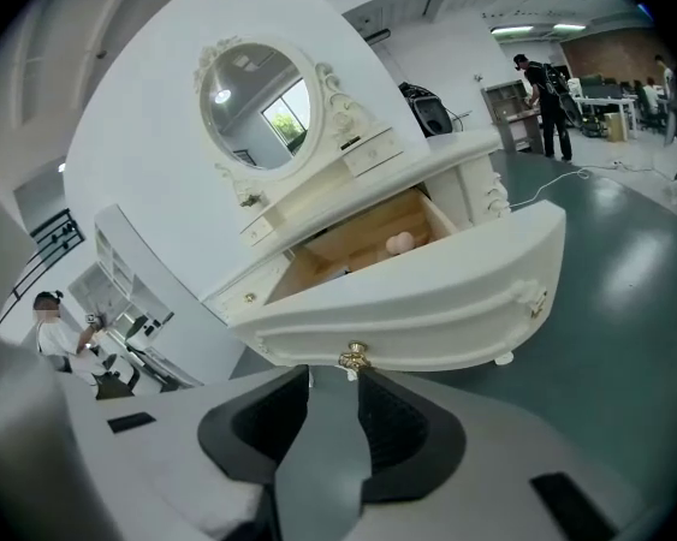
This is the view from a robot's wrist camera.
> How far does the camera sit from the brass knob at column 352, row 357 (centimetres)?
15.5 centimetres
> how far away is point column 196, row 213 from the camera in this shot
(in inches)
32.8 inches
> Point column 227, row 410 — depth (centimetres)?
4.9 centimetres
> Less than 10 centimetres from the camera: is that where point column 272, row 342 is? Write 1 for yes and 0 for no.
0
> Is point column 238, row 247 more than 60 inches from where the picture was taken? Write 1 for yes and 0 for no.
0
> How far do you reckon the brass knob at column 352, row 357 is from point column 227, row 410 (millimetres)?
122 millimetres
